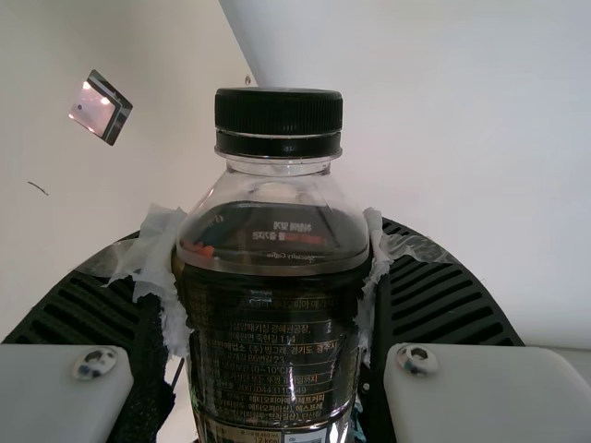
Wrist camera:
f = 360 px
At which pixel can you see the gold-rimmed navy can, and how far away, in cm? I don't see any gold-rimmed navy can in this image.
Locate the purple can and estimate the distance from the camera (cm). No purple can in view, so I can't say.
